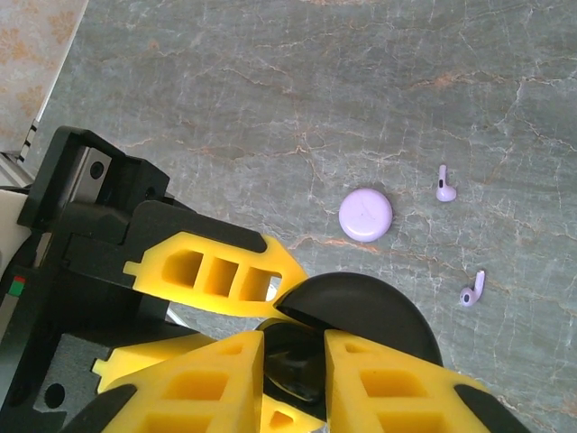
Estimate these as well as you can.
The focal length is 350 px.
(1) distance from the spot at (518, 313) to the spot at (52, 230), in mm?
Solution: 322 mm
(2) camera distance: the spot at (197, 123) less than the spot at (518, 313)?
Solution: no
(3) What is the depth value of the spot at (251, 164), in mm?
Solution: 399 mm
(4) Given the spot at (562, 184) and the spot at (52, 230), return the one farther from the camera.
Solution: the spot at (562, 184)
